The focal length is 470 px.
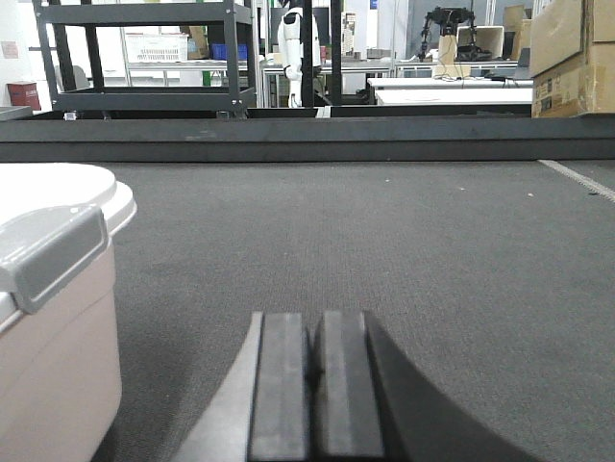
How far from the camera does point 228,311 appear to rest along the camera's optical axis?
0.424 m

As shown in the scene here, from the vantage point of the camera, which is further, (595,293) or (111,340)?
(595,293)

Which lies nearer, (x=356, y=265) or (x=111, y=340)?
(x=111, y=340)

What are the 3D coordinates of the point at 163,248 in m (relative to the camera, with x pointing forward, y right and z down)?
(0.553, -0.167, 0.040)

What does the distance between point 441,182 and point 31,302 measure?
0.675m

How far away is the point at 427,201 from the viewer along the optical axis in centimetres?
69.2

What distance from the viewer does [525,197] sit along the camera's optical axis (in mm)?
695

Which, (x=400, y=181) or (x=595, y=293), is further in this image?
(x=400, y=181)

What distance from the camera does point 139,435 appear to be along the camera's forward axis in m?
0.295

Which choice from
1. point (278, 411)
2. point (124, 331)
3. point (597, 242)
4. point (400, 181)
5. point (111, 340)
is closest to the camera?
point (278, 411)

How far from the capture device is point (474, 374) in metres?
0.337

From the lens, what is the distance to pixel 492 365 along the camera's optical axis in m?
0.347

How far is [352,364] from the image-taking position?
0.090m

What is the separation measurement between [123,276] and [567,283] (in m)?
0.442

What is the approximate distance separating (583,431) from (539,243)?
301 millimetres

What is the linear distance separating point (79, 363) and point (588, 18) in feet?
3.004

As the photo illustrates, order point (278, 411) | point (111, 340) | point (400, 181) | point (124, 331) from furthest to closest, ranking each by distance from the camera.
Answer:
point (400, 181), point (124, 331), point (111, 340), point (278, 411)

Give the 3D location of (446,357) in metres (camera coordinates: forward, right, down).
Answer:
(0.355, 0.104, 0.107)

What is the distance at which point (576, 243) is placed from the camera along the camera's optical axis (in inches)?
21.50

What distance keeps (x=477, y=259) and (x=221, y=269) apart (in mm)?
274

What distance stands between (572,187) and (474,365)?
511 millimetres

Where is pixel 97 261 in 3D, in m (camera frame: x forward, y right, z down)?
(0.253, -0.112, 0.025)

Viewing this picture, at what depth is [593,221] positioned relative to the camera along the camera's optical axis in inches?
23.82
